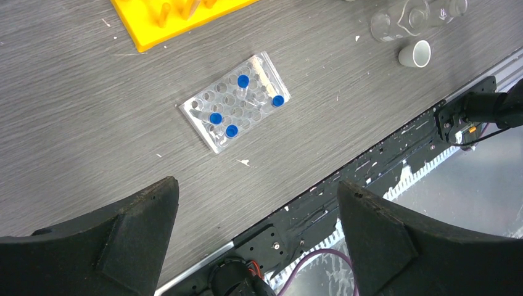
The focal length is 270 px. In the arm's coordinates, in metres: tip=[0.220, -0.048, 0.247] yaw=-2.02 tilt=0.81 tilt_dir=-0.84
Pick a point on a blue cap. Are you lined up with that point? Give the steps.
Blue cap: at (242, 79)
Spot straight below the gripper: (194, 140)
Gap right in the image ~ 0.044 m
Gap up in the image ~ 0.075 m
Image right, in the arm's axes = (cos(yaw), sin(yaw)) = (cos(-2.02), sin(-2.02)) = (-0.434, -0.901)
Image up, in the arm's axes = (-sin(yaw), cos(yaw)) = (0.901, -0.434)
Move = gap right * image right + gap up * image up = 0.044 * (-0.434, -0.901) + 0.075 * (0.901, -0.434) = (0.048, -0.072) m
Goal = tip + move = (0.220, -0.048) + (0.048, -0.072) = (0.268, -0.120) m
Length of the move = sqrt(0.048**2 + (-0.072)**2) = 0.087 m
Lined up (within 0.02 m)? 0.087 >= 0.02, so no
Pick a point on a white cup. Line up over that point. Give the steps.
White cup: at (414, 55)
Spot straight below the gripper: (194, 140)
Gap right in the image ~ 0.371 m
Gap up in the image ~ 0.139 m
Image right, in the arm's axes = (cos(yaw), sin(yaw)) = (cos(-2.02), sin(-2.02)) = (-0.434, -0.901)
Image up, in the arm's axes = (-sin(yaw), cos(yaw)) = (0.901, -0.434)
Move = gap right * image right + gap up * image up = 0.371 * (-0.434, -0.901) + 0.139 * (0.901, -0.434) = (-0.036, -0.395) m
Goal = tip + move = (0.220, -0.048) + (-0.036, -0.395) = (0.184, -0.443) m
Length of the move = sqrt((-0.036)**2 + (-0.395)**2) = 0.397 m
Lined up already (within 0.02 m)? 0.397 >= 0.02, so no
